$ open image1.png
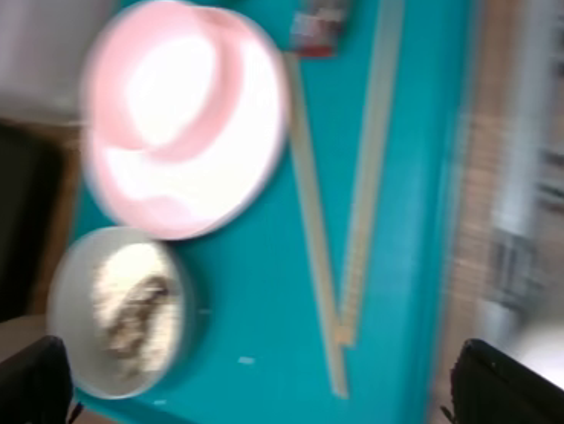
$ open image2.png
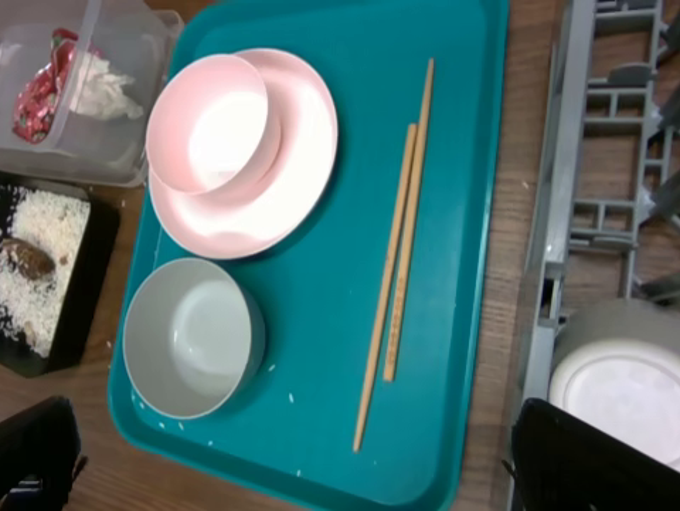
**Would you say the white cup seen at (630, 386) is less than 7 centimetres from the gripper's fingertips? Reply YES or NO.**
NO

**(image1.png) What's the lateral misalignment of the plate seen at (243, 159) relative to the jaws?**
Left 1.4 centimetres

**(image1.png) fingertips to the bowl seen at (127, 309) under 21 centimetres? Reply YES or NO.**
NO

